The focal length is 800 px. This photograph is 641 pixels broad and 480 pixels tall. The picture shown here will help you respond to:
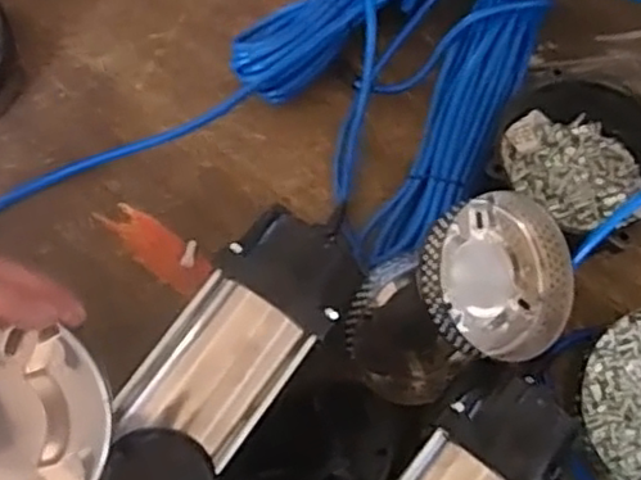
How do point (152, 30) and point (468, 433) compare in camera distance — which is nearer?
point (468, 433)

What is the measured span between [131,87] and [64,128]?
0.063 meters

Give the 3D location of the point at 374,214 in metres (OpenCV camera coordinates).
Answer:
(0.041, -0.019, 0.601)

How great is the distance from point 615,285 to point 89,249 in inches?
15.77

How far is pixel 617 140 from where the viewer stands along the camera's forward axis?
605 mm

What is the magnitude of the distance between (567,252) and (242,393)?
232 mm

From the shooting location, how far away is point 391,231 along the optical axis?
58.9cm

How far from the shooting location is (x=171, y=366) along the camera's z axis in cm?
50.8

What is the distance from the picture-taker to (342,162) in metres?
0.622

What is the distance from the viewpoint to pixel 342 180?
24.34 inches

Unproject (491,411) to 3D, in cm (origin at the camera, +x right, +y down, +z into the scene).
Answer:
(10.4, 10.4, 48.6)

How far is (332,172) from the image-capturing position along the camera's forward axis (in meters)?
0.620

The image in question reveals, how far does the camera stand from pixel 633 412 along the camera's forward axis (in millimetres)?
543

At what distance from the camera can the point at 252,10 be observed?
2.256ft

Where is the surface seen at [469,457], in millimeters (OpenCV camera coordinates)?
(90, 131, 483)

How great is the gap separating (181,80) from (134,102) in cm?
4.3

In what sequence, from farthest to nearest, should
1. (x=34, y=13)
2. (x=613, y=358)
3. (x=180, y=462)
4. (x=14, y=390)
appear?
(x=34, y=13) > (x=613, y=358) > (x=180, y=462) > (x=14, y=390)

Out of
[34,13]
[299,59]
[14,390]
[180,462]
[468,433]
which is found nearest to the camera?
[14,390]

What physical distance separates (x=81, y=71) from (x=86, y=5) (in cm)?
6.4

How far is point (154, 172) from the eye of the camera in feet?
2.078

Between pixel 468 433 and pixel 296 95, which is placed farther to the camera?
pixel 296 95

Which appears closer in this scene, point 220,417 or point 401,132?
point 220,417

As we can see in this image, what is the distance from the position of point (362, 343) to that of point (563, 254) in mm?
150
